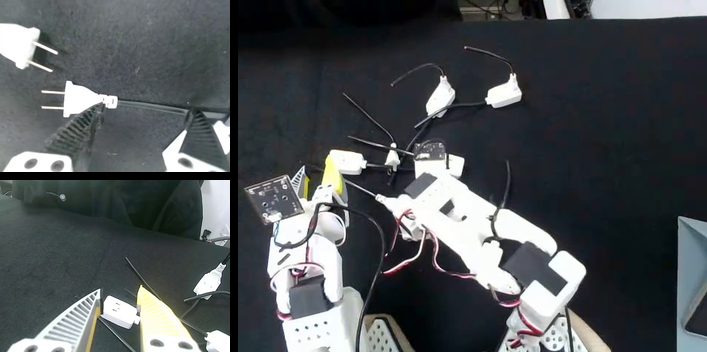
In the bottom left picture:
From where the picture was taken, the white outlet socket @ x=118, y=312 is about 22.6 centimeters away.
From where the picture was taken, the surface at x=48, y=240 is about 34.9 centimeters away.
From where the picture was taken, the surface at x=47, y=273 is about 28.5 centimeters away.
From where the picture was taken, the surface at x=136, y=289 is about 28.4 centimeters away.
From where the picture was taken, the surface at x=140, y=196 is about 43.2 centimeters away.
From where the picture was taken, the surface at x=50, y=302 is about 24.6 centimeters away.
